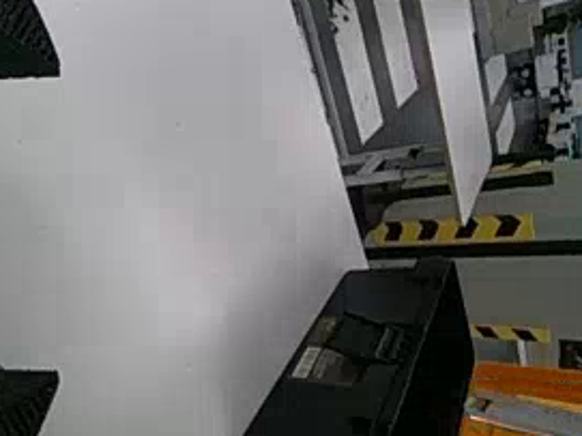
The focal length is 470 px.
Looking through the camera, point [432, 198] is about 272 cm away.
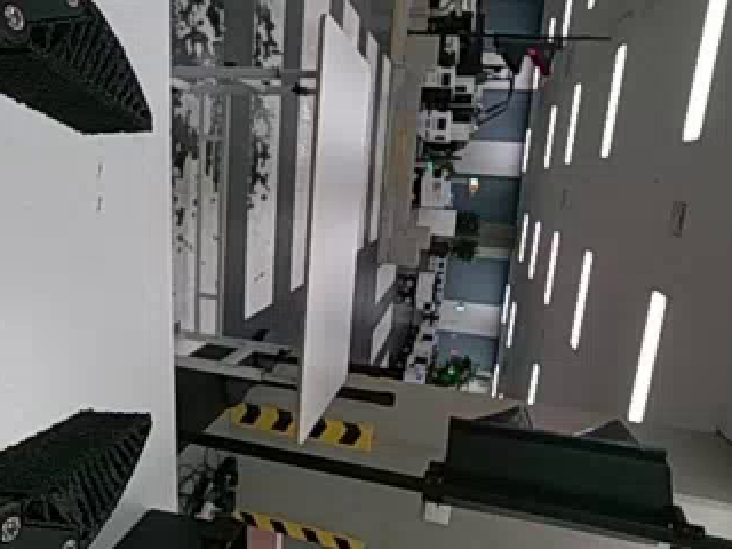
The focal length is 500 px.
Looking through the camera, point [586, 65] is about 749 cm away.
